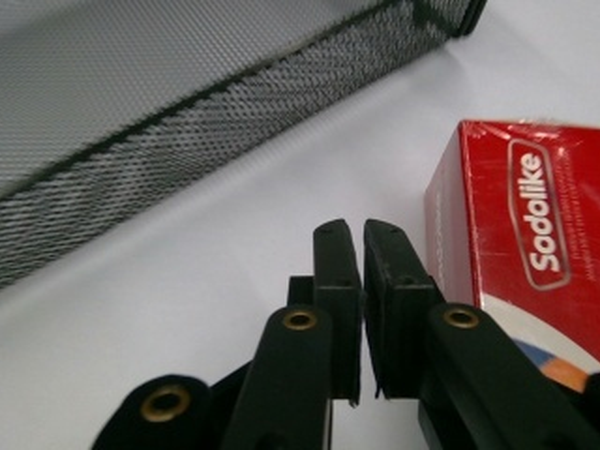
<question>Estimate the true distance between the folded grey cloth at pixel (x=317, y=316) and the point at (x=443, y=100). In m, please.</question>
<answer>folded grey cloth not visible</answer>
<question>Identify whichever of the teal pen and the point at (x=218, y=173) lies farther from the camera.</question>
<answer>not in the image</answer>
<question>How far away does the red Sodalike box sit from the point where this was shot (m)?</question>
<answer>0.120 metres</answer>
